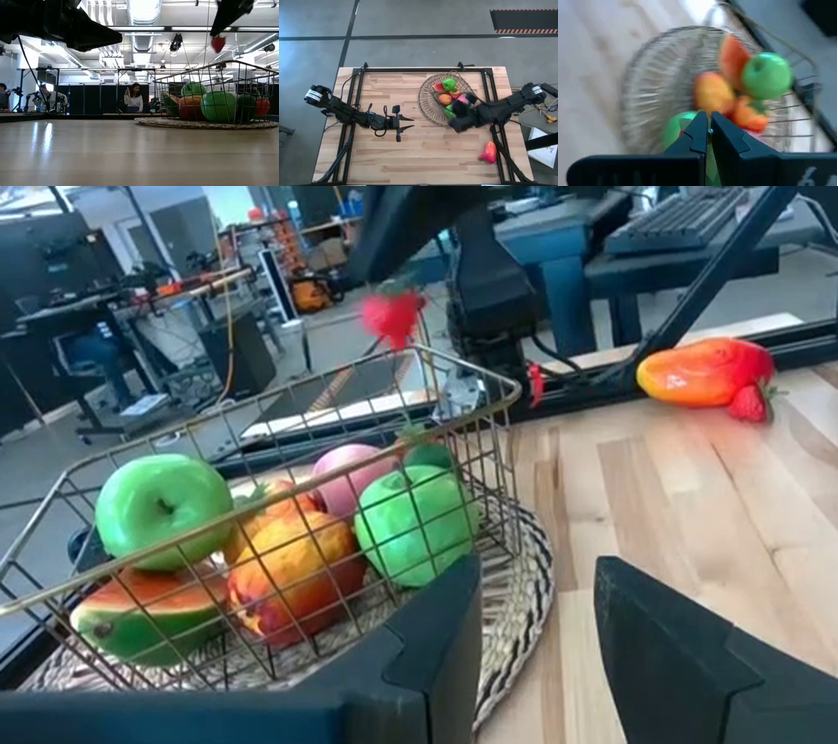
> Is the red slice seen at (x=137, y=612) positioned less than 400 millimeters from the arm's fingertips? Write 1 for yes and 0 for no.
1
